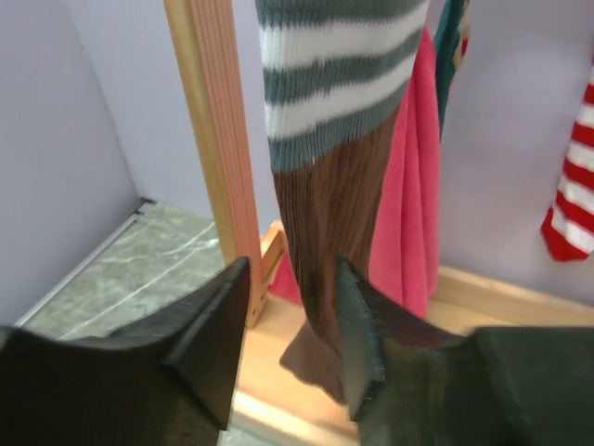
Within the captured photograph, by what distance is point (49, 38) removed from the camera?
1.416 feet

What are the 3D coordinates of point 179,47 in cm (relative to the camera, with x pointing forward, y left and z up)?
(21.0, 7.2, 10.1)

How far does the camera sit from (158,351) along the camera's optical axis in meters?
0.058

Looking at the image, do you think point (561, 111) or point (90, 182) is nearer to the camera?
point (561, 111)

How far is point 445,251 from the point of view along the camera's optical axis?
0.451 metres

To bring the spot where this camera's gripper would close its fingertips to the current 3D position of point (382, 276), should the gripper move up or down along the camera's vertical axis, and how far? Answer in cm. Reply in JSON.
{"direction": "down", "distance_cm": 3.2}

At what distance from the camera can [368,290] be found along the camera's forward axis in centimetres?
10.6

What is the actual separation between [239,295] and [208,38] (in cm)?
16.7

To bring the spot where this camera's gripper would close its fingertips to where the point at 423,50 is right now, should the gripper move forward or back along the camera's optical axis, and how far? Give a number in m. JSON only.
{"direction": "forward", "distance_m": 0.071}

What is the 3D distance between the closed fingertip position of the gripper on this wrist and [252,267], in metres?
0.240

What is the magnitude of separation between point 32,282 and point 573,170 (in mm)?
635

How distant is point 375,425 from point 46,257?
1.851 feet

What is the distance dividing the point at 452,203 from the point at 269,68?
1.181 ft

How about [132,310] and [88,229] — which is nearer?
[132,310]

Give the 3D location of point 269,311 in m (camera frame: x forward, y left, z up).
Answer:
(0.449, 0.043, -0.111)

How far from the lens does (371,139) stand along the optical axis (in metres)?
0.136

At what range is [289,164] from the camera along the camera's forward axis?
106 mm

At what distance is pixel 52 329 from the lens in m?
0.437

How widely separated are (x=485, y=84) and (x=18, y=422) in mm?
370

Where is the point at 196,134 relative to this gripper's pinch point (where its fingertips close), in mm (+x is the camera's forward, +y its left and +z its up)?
(102, 69, 79)

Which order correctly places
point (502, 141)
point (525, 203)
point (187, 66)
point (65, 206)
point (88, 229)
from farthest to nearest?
point (88, 229)
point (65, 206)
point (525, 203)
point (502, 141)
point (187, 66)

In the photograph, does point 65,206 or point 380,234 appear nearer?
point 380,234

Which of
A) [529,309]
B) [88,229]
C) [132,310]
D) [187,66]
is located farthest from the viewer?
[88,229]

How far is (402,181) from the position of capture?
0.272 meters

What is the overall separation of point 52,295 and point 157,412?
0.527m

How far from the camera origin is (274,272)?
491 millimetres

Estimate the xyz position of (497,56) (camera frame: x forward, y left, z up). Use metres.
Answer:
(0.304, -0.163, 0.139)
